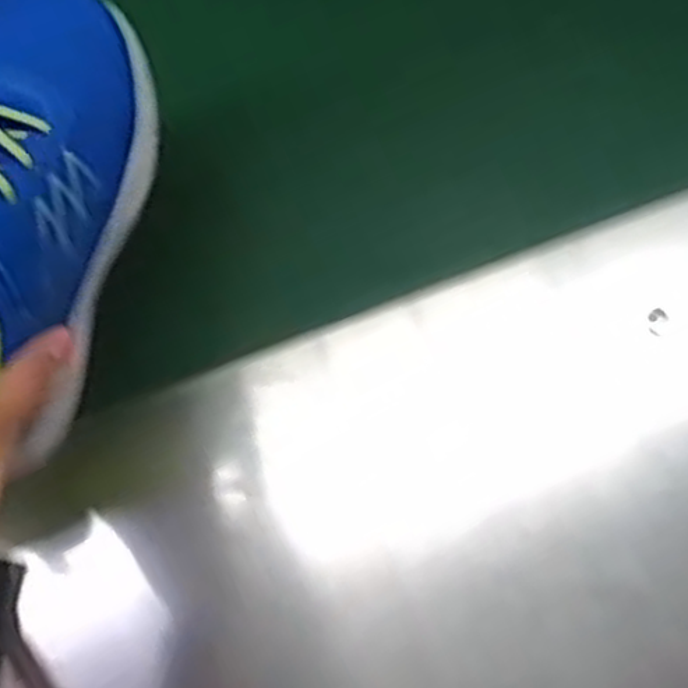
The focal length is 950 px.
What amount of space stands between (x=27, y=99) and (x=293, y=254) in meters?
0.229

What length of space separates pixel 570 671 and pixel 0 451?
28.1 centimetres

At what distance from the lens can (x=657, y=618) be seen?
1.546 feet

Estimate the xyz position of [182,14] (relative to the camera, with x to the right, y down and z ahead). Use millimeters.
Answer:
(-100, -206, 599)

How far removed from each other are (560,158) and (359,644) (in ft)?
0.992

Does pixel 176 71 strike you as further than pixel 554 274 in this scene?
Yes

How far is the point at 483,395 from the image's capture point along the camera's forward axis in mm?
510

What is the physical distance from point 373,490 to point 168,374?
0.579 ft

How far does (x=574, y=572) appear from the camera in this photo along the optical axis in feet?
1.594

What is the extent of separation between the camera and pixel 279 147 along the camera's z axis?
61.9 centimetres

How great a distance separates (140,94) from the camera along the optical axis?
468mm

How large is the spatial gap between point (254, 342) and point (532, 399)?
8.20 inches

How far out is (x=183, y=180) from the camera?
2.029 ft

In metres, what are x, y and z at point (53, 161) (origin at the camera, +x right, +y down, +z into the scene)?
(-0.124, -0.080, 0.432)

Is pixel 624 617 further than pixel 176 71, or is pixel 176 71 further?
pixel 176 71

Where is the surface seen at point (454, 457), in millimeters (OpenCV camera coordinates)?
(59, 59, 508)

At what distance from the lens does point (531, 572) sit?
490 mm

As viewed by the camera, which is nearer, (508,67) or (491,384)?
(491,384)

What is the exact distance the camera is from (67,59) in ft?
1.455

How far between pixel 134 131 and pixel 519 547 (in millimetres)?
280

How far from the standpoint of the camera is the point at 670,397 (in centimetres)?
48.5
